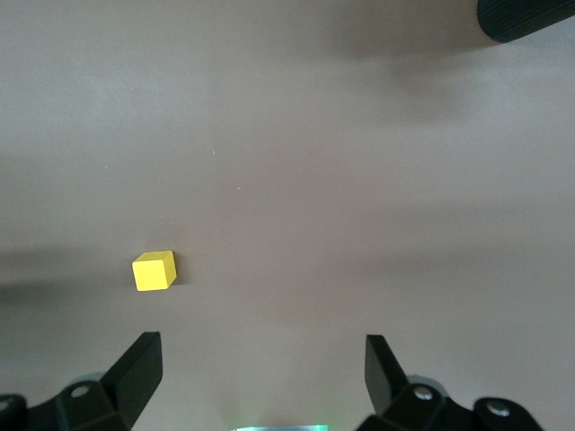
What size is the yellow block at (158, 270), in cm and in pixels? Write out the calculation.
Actual size: about 6.5 cm
Opposite edges: (133, 272), (176, 269)
Apparent size = sqrt((176 - 133)^2 + (272 - 269)^2) = 43 px
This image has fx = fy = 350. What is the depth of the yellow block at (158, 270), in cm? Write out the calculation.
Distance = focal length * actual size / apparent size = 350 * 6.5 / 43 = 52.9 cm
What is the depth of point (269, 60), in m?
0.521
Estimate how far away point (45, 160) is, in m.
0.550
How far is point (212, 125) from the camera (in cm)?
54.1
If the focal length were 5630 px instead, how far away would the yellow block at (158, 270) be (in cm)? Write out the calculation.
Distance = focal length * actual size / apparent size = 5630 * 6.5 / 43 = 851.0 cm
